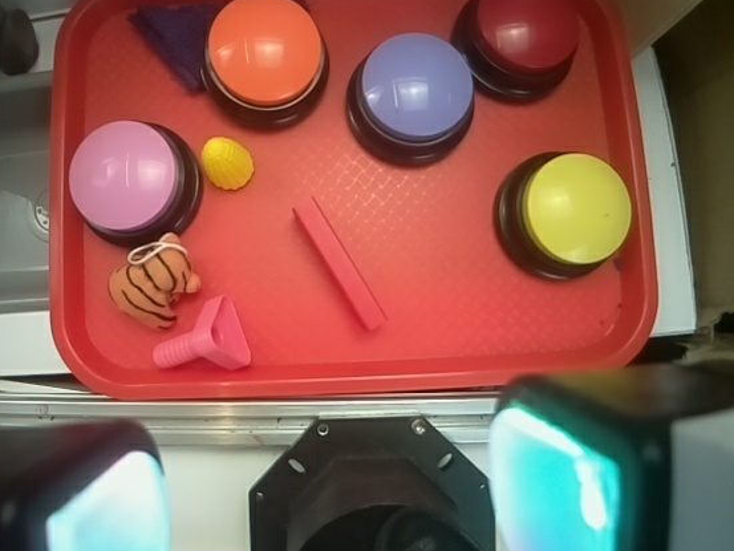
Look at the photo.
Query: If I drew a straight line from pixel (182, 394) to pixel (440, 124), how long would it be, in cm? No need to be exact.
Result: 24 centimetres
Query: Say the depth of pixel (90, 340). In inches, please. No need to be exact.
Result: 11 inches
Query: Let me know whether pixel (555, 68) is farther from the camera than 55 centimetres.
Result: No
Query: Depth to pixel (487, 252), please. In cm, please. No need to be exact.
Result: 30 centimetres
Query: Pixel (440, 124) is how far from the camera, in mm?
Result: 276 millimetres
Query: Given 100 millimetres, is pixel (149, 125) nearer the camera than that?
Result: No
